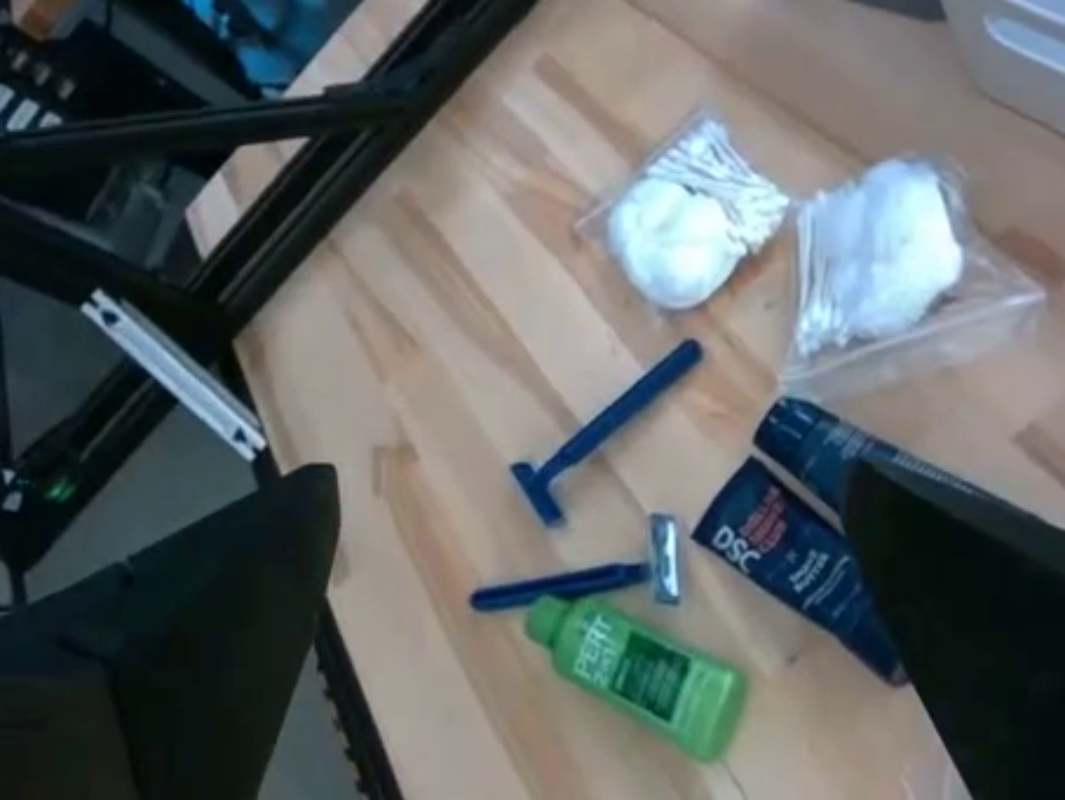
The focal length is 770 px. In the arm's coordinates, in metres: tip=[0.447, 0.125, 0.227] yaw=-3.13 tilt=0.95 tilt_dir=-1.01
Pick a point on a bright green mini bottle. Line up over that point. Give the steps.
Bright green mini bottle: at (636, 674)
Going straight down, the gripper lands at: (938, 625)
Offset right in the image ~ -0.108 m
Offset up in the image ~ -0.016 m
Image right, in the arm's axes = (cos(yaw), sin(yaw)) = (cos(-3.13), sin(-3.13)) = (-1.000, -0.012)
Image up, in the arm's axes = (-sin(yaw), cos(yaw)) = (0.012, -1.000)
Move = offset right * image right + offset up * image up = -0.108 * (-1.000, -0.012) + (-0.016) * (0.012, -1.000) = (0.108, 0.017) m
Goal = tip + move = (0.447, 0.125) + (0.108, 0.017) = (0.555, 0.142) m
Distance to move = sqrt(0.108**2 + 0.017**2) = 0.109 m
Lined up before the move (within 0.02 m)? 0.109 >= 0.02, so no
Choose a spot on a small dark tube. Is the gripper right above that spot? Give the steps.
Small dark tube: at (798, 559)
Going straight down, the gripper lands at: (938, 625)
Offset right in the image ~ -0.043 m
Offset up in the image ~ 0.025 m
Image right, in the arm's axes = (cos(yaw), sin(yaw)) = (cos(-3.13), sin(-3.13)) = (-1.000, -0.012)
Image up, in the arm's axes = (-sin(yaw), cos(yaw)) = (0.012, -1.000)
Move = offset right * image right + offset up * image up = -0.043 * (-1.000, -0.012) + 0.025 * (0.012, -1.000) = (0.043, -0.024) m
Goal = tip + move = (0.447, 0.125) + (0.043, -0.024) = (0.490, 0.101) m
Distance to move = sqrt(0.043**2 + (-0.024)**2) = 0.049 m
Lined up (within 0.02 m)? 0.049 >= 0.02, so no
